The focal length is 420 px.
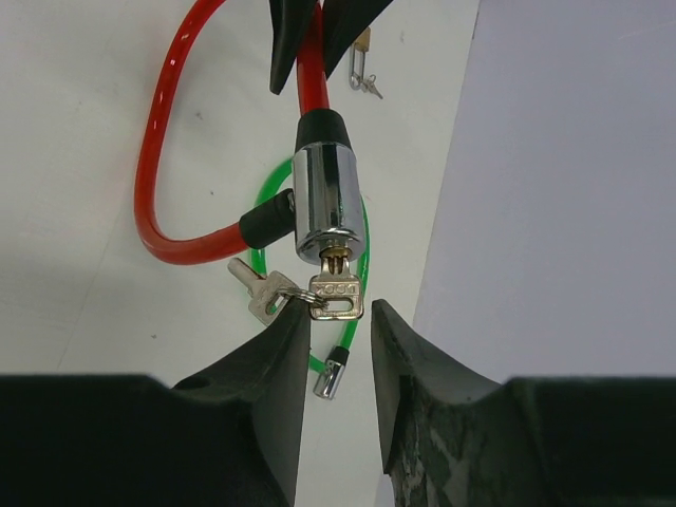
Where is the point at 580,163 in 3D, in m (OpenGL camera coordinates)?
(0.330, 0.132, -0.567)

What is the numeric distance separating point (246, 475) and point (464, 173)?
2.175 feet

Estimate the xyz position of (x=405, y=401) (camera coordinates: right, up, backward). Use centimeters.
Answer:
(1.0, -2.3, -6.6)

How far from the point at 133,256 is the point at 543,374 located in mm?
479

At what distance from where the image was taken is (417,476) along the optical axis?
0.219ft

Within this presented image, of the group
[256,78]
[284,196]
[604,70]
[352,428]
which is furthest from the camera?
[604,70]

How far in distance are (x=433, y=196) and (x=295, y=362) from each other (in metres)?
0.59

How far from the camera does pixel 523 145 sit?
0.62 meters

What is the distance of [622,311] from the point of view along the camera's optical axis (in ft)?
1.59

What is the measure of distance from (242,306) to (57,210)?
162mm

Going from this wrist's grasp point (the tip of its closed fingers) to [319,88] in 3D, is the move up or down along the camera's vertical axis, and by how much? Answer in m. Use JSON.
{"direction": "up", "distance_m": 0.091}

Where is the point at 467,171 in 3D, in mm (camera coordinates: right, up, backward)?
(203, 140, -665)

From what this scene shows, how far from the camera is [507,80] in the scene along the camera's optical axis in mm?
678

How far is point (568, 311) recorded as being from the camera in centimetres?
51.8

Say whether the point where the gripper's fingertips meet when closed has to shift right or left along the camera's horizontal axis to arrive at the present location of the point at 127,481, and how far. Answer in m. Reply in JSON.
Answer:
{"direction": "left", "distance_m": 0.016}

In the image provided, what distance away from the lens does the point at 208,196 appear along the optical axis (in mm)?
334

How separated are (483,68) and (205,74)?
55.9cm

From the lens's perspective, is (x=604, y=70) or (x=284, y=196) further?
(x=604, y=70)

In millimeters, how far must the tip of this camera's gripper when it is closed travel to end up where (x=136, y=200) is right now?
180

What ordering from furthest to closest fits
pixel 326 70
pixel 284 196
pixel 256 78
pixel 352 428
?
pixel 352 428
pixel 256 78
pixel 326 70
pixel 284 196

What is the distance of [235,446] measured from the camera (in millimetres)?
55

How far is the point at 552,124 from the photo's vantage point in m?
0.61

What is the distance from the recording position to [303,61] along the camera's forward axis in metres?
0.18

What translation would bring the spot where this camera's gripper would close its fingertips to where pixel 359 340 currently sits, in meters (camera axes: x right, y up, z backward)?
(0.023, -0.084, -0.369)

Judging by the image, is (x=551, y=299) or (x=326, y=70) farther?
(x=551, y=299)

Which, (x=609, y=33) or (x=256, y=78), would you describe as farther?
(x=609, y=33)

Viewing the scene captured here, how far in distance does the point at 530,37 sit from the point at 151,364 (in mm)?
740
